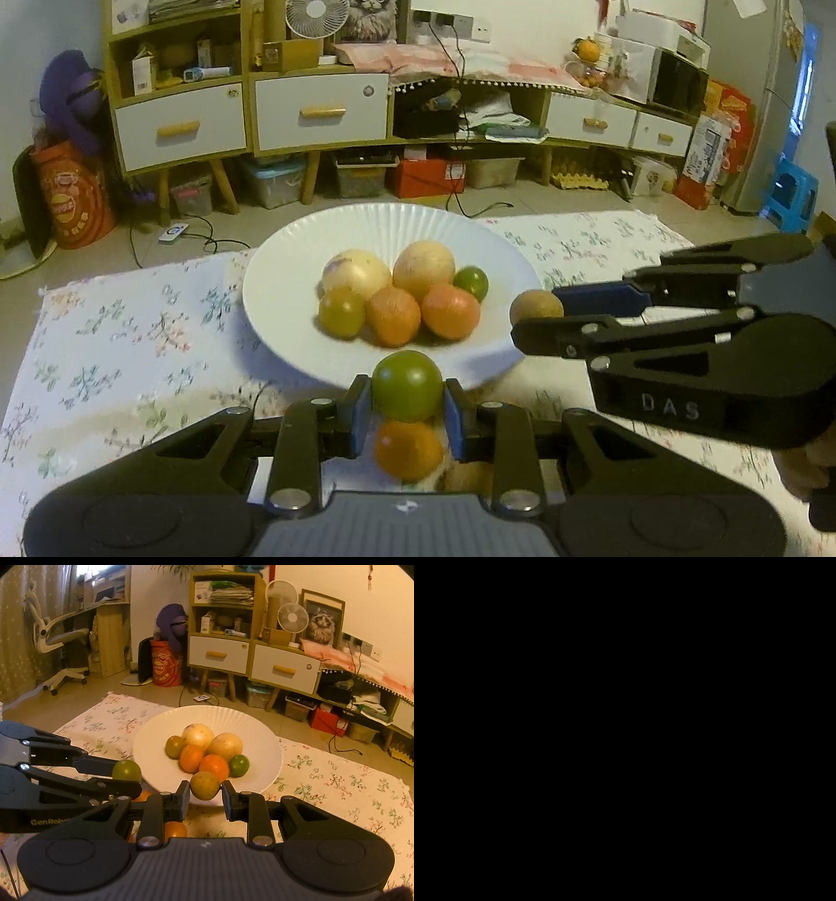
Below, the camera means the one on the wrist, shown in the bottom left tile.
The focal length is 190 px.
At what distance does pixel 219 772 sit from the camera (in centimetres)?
22.8

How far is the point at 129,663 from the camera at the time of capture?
67.38 inches

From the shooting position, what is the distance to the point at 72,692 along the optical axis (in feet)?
4.330

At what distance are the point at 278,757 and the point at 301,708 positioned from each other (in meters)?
0.912

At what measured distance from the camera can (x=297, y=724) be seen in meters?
1.042

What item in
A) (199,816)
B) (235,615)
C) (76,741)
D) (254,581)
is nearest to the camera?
(199,816)

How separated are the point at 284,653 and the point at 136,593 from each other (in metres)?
1.370

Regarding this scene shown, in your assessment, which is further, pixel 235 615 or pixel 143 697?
pixel 143 697

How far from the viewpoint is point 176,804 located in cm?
10.5

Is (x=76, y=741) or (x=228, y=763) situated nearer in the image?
(x=228, y=763)

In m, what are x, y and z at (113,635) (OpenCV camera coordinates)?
(-0.849, -0.974, 1.439)

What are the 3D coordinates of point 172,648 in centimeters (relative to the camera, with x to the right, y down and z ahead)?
(-21.9, -62.0, 117.6)

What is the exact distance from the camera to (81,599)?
148.8cm

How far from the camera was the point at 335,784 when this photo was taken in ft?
0.846

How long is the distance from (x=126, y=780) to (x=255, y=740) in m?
0.212

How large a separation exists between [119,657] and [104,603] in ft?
1.952

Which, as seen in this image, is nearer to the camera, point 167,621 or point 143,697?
point 167,621

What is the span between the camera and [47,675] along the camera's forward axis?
1.426 meters

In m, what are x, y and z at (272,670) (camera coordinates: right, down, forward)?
(0.365, -0.381, 0.947)

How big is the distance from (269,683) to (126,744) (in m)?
0.909

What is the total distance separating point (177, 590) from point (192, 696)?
0.873m

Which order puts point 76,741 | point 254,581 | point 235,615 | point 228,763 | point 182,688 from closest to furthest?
point 228,763 < point 76,741 < point 254,581 < point 235,615 < point 182,688

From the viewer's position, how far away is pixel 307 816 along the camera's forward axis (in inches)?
2.84
